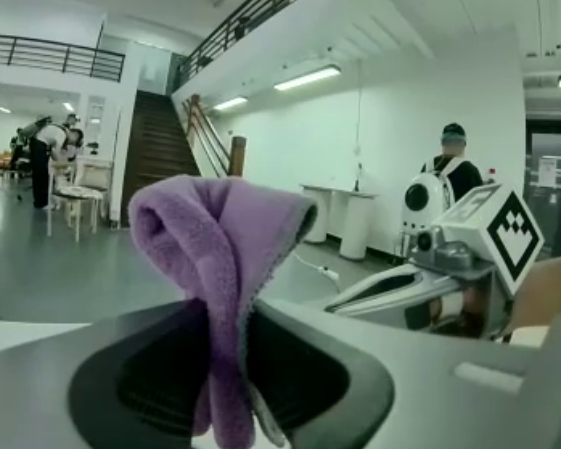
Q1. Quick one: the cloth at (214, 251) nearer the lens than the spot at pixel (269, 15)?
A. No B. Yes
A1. B. Yes

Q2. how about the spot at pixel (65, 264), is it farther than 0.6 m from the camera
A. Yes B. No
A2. A. Yes

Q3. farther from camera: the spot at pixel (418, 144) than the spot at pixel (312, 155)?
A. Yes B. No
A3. B. No

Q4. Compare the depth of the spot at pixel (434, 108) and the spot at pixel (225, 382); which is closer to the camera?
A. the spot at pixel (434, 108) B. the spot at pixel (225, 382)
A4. B. the spot at pixel (225, 382)

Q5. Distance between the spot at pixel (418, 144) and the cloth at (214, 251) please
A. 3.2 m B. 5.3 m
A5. A. 3.2 m

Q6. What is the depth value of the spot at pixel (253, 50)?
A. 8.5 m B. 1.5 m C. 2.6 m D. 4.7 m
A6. C. 2.6 m

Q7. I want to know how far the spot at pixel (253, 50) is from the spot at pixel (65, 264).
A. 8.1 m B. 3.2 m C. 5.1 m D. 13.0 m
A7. B. 3.2 m

